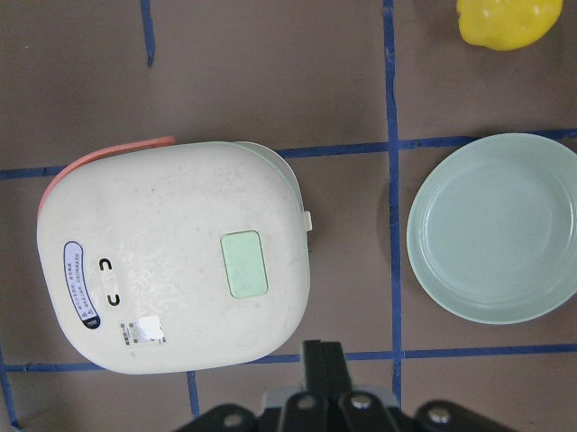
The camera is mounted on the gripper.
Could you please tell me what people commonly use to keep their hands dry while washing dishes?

Rubber gloves.

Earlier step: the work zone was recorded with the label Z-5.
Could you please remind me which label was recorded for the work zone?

The work zone was recorded with the label Z-5.

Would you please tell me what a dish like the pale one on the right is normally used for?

It is normally used for serving or holding food.

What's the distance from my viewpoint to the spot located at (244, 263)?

10.9 inches.

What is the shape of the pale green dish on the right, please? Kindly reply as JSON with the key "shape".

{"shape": "round"}

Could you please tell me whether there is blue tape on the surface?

Yes, there is.

